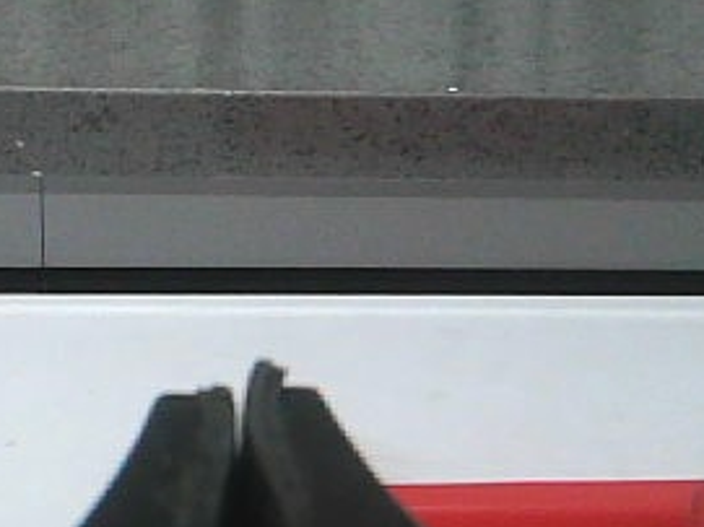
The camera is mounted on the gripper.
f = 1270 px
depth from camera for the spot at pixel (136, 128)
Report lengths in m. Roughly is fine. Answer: 0.53
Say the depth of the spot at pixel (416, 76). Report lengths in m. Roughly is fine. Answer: 0.57
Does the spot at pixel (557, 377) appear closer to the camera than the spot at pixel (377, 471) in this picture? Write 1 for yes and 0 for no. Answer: 0
